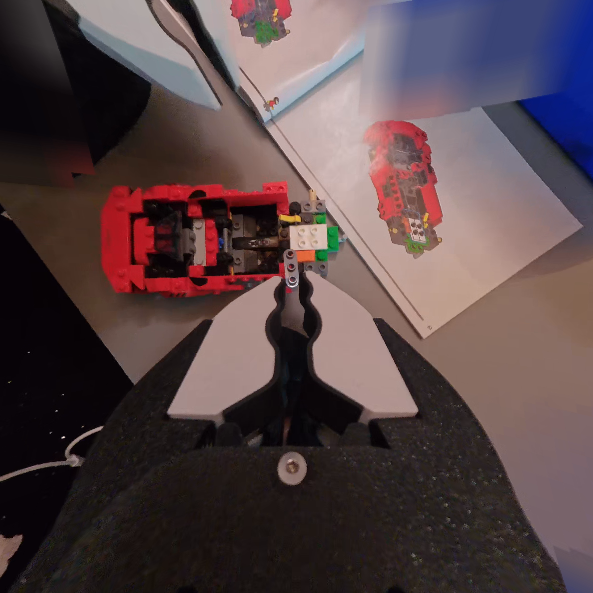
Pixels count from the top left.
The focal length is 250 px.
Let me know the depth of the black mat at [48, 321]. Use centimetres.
18cm
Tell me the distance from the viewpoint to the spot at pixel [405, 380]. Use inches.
3in
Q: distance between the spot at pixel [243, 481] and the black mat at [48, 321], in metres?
0.22m
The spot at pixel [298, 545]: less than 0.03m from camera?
No
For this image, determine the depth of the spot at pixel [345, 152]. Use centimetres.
18cm
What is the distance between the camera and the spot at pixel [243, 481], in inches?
2in
